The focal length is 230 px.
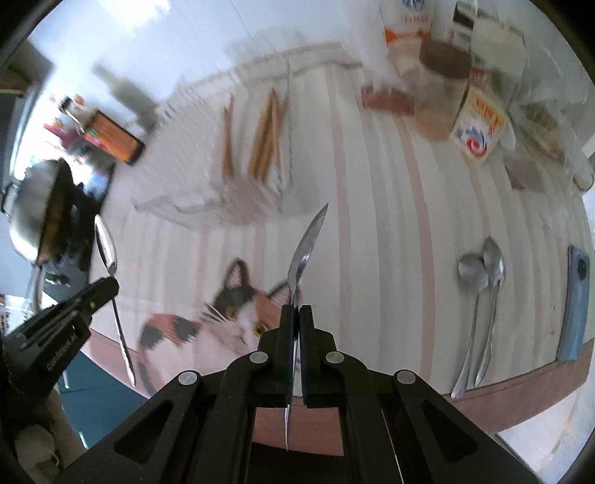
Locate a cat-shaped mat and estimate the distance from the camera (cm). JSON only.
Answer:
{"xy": [231, 317], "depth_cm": 24.8}

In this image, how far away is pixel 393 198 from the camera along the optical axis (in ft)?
0.743

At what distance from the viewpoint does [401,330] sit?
0.198m

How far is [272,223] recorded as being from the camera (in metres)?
0.259

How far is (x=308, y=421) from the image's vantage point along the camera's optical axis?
0.200 m

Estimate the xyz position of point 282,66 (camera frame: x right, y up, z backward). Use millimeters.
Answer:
(-24, 319, -296)

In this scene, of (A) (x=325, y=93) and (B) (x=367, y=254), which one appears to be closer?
(B) (x=367, y=254)

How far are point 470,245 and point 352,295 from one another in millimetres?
142

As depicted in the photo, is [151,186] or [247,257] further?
[151,186]

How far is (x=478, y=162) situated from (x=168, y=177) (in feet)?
1.522

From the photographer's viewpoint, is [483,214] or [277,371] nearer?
[277,371]

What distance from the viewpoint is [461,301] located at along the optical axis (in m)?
0.185

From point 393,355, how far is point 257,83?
0.456 metres

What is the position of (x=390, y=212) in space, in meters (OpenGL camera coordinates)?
(0.098, 0.042, -0.224)

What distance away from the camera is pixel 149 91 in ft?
1.022

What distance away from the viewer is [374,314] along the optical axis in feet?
0.686

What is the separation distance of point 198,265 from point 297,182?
0.526 feet

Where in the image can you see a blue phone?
(575, 305)

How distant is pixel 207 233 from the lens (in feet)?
0.925
